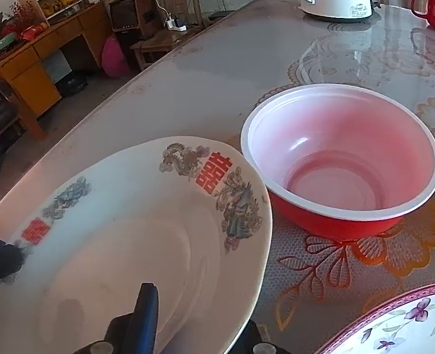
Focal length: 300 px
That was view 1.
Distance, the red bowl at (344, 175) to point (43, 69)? 2637mm
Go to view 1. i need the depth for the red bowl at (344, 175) 202mm
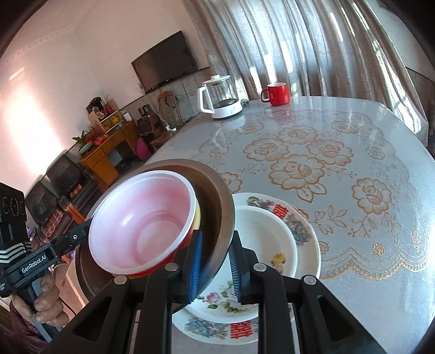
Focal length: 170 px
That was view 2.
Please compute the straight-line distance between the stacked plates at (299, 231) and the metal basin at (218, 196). 111mm
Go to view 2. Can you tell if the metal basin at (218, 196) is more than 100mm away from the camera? yes
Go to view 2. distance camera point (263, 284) 66mm
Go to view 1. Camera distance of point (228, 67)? 364mm
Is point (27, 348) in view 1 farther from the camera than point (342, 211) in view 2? no
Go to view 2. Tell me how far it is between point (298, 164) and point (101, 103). 3425mm
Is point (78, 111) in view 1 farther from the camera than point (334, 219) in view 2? yes
